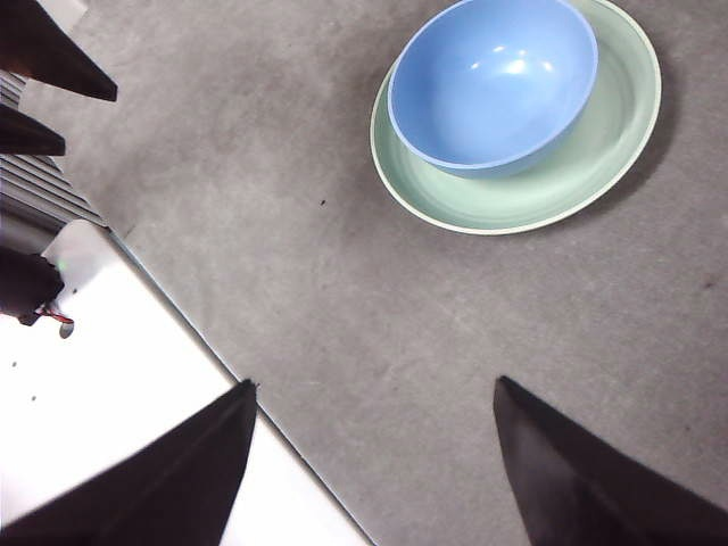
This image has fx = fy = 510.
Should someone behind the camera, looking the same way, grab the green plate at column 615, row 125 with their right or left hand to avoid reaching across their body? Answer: right
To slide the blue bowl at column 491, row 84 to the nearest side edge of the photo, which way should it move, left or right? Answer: right
